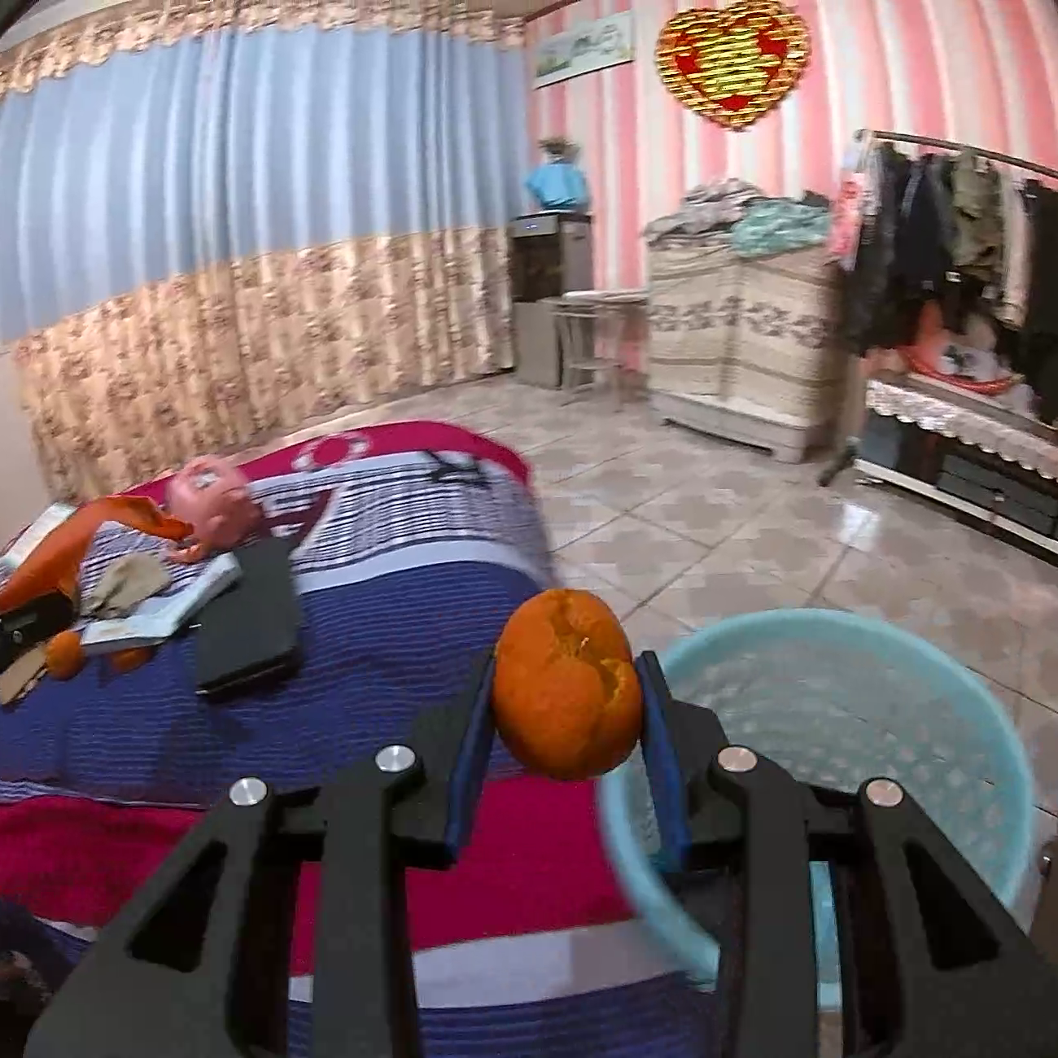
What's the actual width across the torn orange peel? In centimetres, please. About 3.1 cm, judging by the image.
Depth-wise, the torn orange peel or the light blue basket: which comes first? The torn orange peel is nearer the lens.
